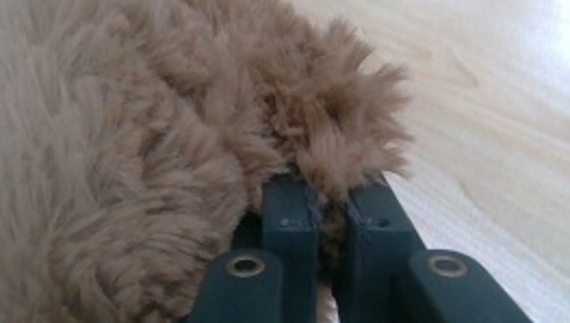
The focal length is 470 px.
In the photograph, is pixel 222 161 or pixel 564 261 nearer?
pixel 222 161

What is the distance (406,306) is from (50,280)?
0.060 meters

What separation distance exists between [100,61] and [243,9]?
3.6 centimetres

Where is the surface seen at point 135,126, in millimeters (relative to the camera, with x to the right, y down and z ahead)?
(-31, -7, 96)

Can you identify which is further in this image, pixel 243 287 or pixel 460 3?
pixel 460 3

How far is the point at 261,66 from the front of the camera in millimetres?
108

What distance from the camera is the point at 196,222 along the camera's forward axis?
0.306ft

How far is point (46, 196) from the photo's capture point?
0.085 meters

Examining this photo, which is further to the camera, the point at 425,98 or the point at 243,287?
the point at 425,98

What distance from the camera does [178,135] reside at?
0.322 feet

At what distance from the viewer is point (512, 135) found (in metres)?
0.212

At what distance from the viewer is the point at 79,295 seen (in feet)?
0.265

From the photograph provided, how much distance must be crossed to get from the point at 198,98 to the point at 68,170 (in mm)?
31

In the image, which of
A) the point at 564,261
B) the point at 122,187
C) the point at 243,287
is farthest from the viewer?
the point at 564,261

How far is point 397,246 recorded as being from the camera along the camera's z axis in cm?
7.9

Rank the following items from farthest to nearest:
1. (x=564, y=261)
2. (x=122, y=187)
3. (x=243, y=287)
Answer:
1. (x=564, y=261)
2. (x=122, y=187)
3. (x=243, y=287)

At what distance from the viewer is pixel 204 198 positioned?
95mm

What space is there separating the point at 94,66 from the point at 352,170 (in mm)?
59

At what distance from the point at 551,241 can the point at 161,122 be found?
0.169 m

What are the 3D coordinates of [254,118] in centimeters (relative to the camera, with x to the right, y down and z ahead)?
(-0.7, -0.9, 10.3)

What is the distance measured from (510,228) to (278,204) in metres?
0.143

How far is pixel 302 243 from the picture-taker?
8.2 centimetres

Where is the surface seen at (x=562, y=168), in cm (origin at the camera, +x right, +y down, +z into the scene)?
(12.0, 0.3, 20.5)
